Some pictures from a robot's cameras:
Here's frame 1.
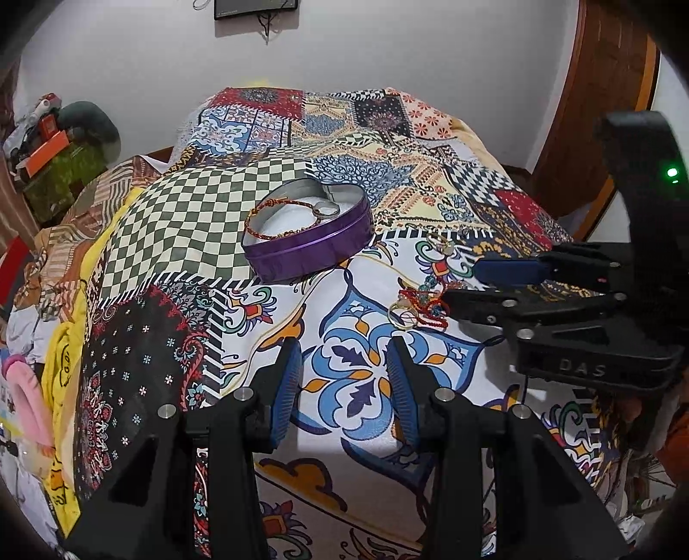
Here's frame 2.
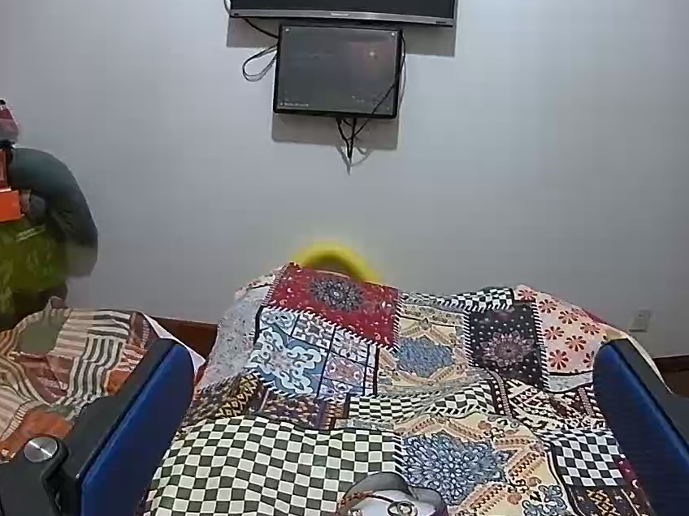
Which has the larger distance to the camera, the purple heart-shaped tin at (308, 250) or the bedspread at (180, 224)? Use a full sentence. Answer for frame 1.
Between the purple heart-shaped tin at (308, 250) and the bedspread at (180, 224), the one lying at greater depth is the bedspread.
